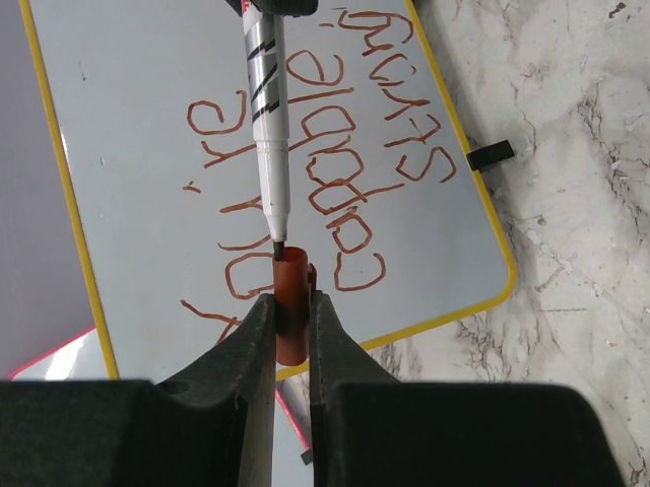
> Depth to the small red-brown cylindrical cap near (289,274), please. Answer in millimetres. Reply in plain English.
The distance between the lens and the small red-brown cylindrical cap near (289,274) is 134 mm.
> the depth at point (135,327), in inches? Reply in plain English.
In camera coordinates, point (135,327) has a depth of 10.9 in.
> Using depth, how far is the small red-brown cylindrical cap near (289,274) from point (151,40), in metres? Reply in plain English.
The real-world distance between the small red-brown cylindrical cap near (289,274) and point (151,40) is approximately 0.263 m.
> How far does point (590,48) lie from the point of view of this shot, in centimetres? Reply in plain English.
From the lens, point (590,48) is about 28.5 cm away.
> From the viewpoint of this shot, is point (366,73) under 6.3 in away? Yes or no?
No.
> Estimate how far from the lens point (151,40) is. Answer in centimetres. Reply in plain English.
Point (151,40) lies at roughly 31.3 cm from the camera.
